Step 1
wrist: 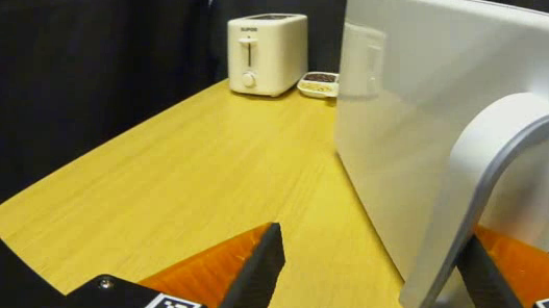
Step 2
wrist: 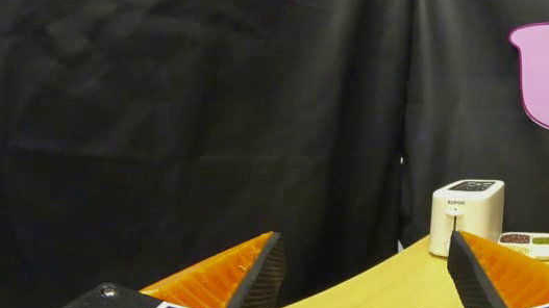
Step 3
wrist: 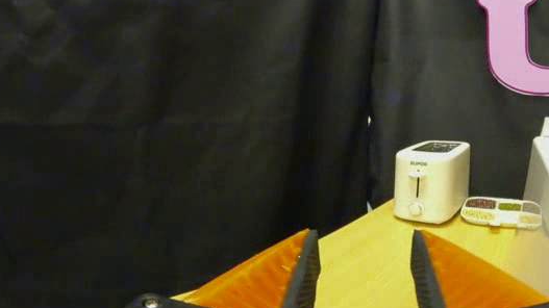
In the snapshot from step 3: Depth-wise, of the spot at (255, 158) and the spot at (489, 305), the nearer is the spot at (489, 305).
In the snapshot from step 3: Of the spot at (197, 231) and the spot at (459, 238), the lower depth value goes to the spot at (459, 238).
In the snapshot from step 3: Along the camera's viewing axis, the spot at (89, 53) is 462 millimetres out.
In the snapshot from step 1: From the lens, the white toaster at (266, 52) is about 609 millimetres away.
